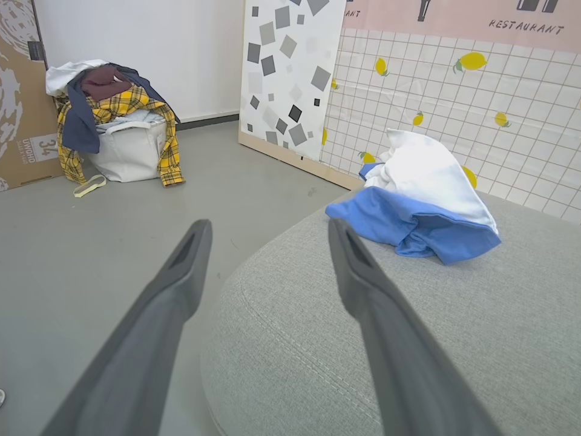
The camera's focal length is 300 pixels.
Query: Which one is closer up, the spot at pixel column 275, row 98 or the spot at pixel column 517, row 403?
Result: spot at pixel column 517, row 403
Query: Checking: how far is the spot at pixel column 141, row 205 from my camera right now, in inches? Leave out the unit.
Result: 42.7
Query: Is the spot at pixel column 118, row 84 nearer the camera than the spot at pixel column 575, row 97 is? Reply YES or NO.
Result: NO
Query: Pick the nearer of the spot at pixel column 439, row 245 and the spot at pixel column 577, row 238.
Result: spot at pixel column 439, row 245
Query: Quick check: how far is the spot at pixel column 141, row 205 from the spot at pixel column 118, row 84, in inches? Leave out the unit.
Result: 18.1
